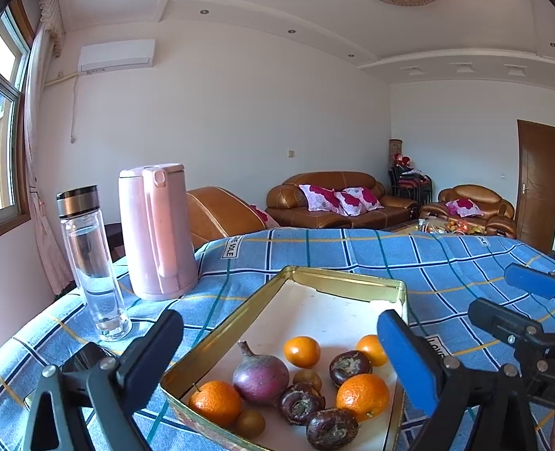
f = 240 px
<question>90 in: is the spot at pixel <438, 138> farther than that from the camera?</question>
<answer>Yes</answer>
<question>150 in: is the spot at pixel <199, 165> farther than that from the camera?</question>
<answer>No</answer>
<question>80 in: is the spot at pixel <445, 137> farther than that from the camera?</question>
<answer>Yes</answer>
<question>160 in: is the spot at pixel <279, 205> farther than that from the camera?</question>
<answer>No</answer>
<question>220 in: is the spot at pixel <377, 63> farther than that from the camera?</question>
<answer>No</answer>
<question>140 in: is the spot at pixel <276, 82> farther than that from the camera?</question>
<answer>No</answer>
